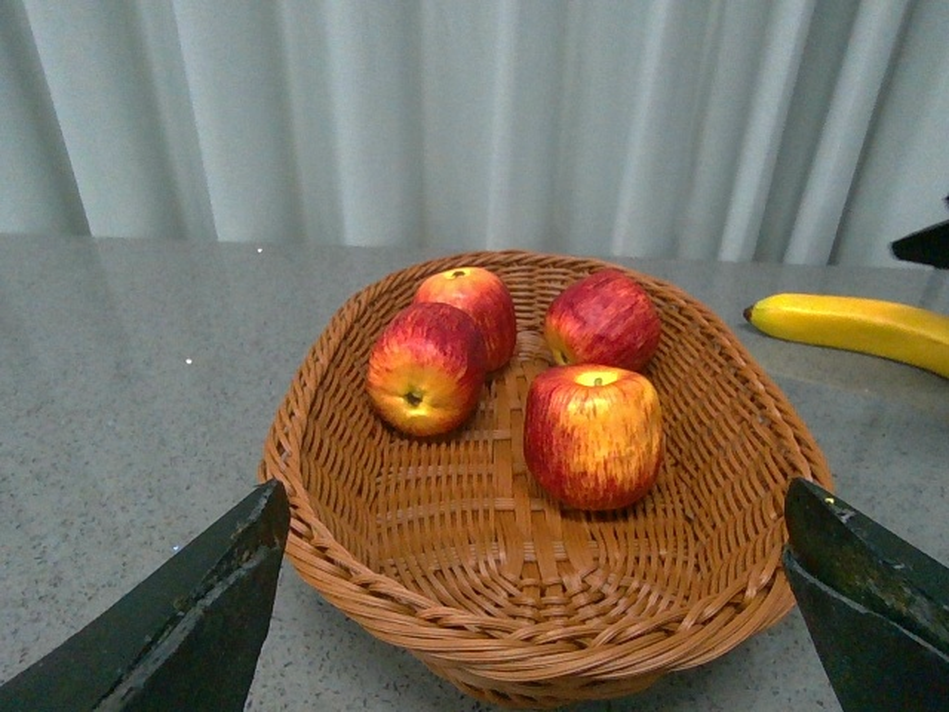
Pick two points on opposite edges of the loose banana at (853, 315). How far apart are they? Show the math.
Physical size ≈ 4.3 cm
Opposite edges: (845, 349), (858, 297)
Size in the image = sqrt((858 - 845)^2 + (349 - 297)^2) = 54 px
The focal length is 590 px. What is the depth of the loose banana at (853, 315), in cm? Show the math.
Distance = focal length * physical size / size in the image = 590 * 4.3 / 54 = 47.0 cm
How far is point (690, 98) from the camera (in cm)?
60.0
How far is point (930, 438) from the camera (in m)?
0.37
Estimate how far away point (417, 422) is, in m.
0.33
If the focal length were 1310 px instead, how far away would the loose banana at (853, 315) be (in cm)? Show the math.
Distance = focal length * physical size / size in the image = 1310 * 4.3 / 54 = 104.3 cm
